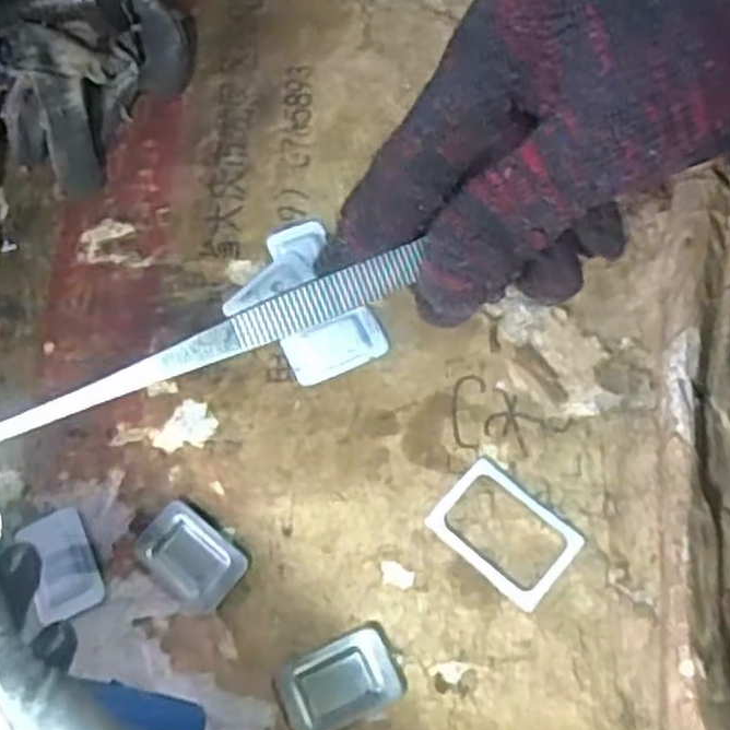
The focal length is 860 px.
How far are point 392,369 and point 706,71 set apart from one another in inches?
6.32

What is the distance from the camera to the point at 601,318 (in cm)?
36.3

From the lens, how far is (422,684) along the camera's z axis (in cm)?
30.4

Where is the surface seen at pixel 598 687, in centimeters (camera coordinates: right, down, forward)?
(7.8, 10.9, 30.3)

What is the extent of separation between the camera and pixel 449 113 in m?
0.25

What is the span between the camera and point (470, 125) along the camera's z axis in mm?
254

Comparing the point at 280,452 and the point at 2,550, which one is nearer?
the point at 2,550

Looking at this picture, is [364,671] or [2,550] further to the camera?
[364,671]

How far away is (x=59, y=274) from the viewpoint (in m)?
0.37

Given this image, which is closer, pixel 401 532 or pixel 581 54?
pixel 581 54

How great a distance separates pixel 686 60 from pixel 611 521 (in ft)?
0.54

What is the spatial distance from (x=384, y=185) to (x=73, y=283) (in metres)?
0.17

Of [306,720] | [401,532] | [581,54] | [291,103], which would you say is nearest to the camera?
[581,54]

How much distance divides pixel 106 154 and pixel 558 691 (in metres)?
0.30

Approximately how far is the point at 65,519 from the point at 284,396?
0.321 ft

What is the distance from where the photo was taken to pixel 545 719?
11.75 inches

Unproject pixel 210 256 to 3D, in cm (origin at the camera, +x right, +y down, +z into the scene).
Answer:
(-6.8, -4.8, 37.3)

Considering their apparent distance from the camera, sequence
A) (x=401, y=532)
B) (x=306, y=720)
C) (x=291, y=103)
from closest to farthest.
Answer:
(x=306, y=720) → (x=401, y=532) → (x=291, y=103)

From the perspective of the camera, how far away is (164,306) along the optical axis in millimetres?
363

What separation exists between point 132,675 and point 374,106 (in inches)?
10.51

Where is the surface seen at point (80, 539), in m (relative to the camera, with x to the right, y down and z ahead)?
(-0.109, 0.067, 0.326)

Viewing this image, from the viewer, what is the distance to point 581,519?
12.90 inches

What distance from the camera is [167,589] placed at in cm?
31.8
